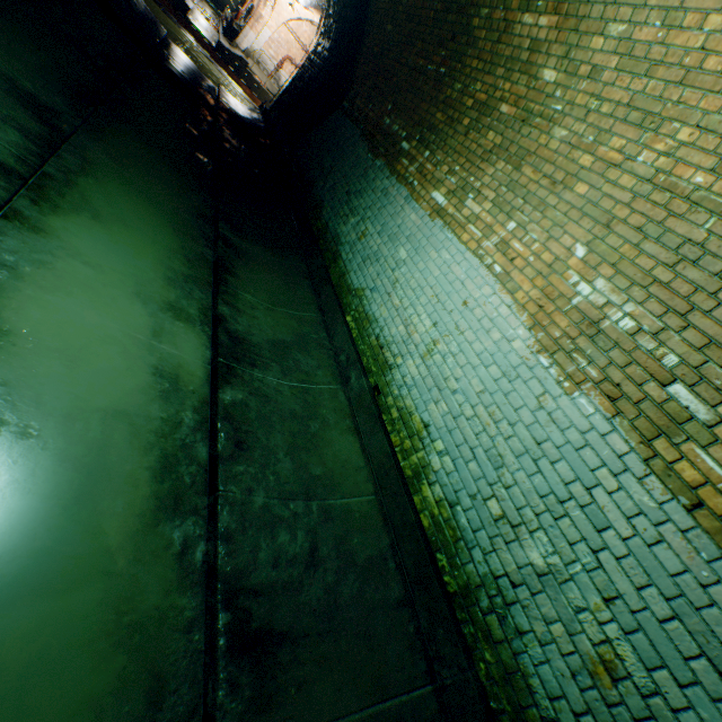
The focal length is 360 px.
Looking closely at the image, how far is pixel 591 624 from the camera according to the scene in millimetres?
2066

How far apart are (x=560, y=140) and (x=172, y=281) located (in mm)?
3936

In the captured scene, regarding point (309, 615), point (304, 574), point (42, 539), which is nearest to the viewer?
point (42, 539)

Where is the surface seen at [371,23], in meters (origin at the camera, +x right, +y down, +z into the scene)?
(0.23, -7.12, 7.61)

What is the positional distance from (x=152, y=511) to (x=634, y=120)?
436 centimetres

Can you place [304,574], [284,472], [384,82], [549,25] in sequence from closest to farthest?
[304,574]
[284,472]
[549,25]
[384,82]

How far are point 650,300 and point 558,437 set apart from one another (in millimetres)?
1123

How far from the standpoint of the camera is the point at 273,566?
2314 millimetres

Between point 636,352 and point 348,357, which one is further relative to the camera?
point 348,357

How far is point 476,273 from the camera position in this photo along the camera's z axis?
3.62 metres

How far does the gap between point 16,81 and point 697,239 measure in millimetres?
5755

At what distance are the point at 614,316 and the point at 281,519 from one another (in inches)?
111

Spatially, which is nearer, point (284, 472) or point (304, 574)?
point (304, 574)

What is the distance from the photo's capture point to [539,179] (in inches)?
136

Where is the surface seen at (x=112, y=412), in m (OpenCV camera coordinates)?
(-1.57, 0.32, 2.28)

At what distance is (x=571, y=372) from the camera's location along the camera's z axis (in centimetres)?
267

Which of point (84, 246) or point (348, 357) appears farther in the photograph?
point (348, 357)

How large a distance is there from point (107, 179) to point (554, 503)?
507 cm

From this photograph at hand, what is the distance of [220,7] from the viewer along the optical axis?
40750mm

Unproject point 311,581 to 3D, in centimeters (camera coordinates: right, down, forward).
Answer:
(-33, 147, 241)

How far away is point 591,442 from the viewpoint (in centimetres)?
242

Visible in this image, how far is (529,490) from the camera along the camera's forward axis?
2.54m

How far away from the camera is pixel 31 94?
3.42m
